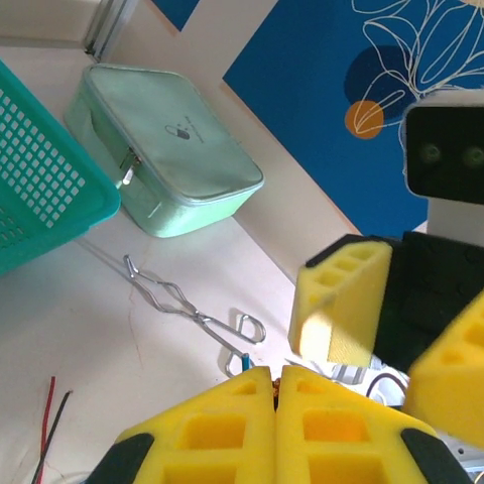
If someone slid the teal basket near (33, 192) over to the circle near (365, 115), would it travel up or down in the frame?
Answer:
Up.
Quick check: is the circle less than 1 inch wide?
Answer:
No.
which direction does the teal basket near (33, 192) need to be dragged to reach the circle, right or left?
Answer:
Right.
